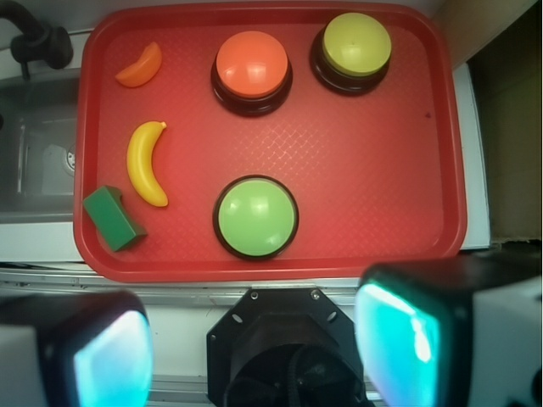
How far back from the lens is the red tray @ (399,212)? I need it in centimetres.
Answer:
About 30.7cm from the camera.
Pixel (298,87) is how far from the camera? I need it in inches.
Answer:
It's about 12.3in away.
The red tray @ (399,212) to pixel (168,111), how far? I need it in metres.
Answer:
Best guess: 0.281m.
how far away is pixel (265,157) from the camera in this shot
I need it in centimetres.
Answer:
It's about 30.8cm away.
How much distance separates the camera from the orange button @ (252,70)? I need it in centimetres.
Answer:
Around 27.8cm.
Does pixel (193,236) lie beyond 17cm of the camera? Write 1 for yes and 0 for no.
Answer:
1
